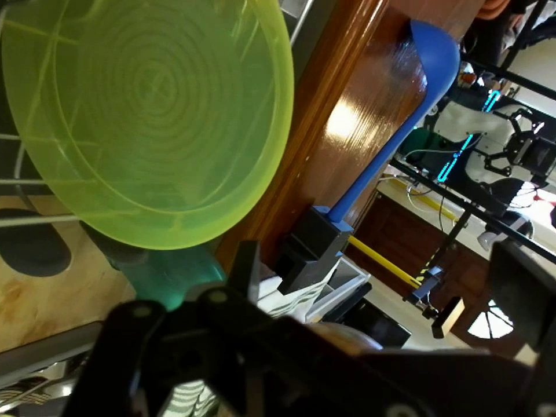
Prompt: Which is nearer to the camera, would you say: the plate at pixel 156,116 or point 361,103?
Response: the plate at pixel 156,116

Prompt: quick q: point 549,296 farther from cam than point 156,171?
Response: no

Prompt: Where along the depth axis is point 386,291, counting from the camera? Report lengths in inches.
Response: 173.6 in

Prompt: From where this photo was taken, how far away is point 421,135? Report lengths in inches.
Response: 58.3 in

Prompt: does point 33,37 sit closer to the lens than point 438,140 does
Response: yes

